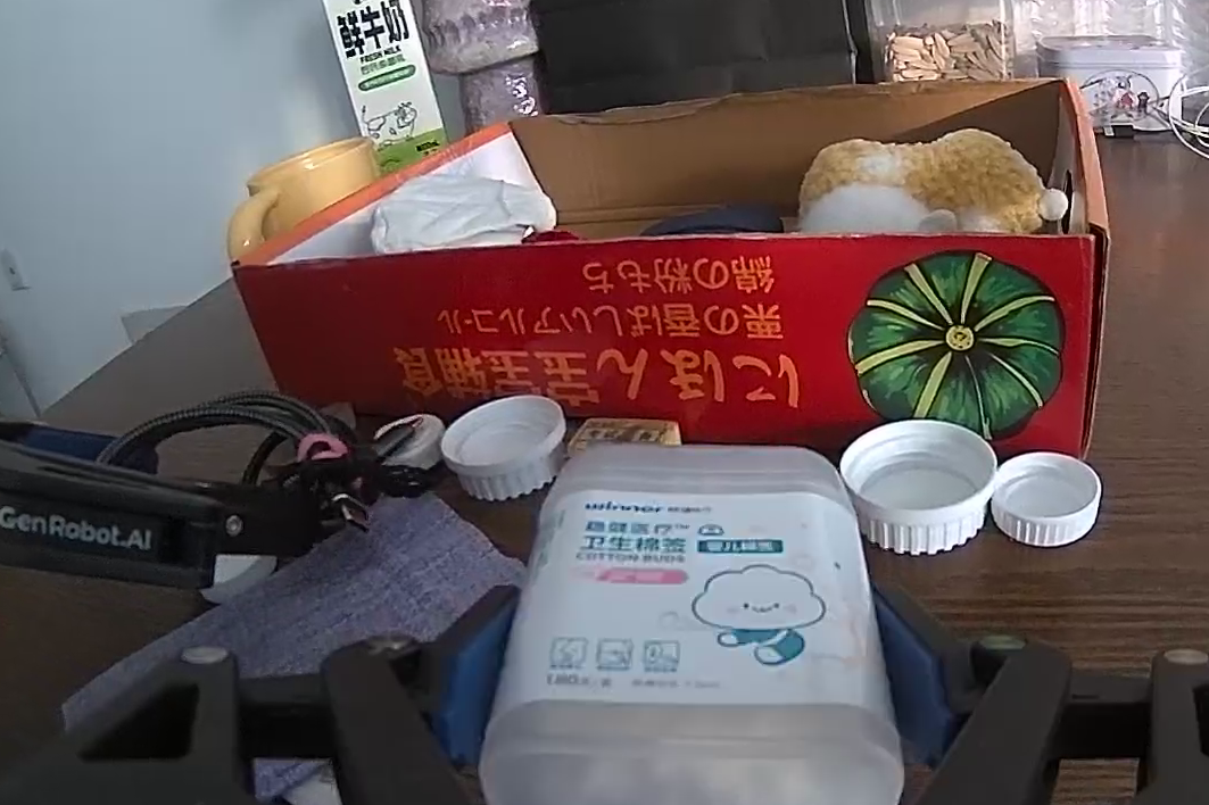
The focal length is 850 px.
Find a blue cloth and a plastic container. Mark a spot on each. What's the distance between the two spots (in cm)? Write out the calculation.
Blue cloth: pixel (407, 575), depth ≈ 22.5 cm
Plastic container: pixel (692, 678), depth ≈ 10.5 cm
Offset across the image ≈ 8.1 cm
Depth offset = 22.5 - 10.5 = 12.0 cm
Total distance = √(offset across the image² + depth offset²) = √(8.1² + 12.0²) = 14.5 cm
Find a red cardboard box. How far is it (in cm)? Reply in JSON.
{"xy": [798, 339], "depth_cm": 23.7}
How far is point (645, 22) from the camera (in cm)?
62.6
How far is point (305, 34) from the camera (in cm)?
84.2
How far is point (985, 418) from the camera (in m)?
0.23
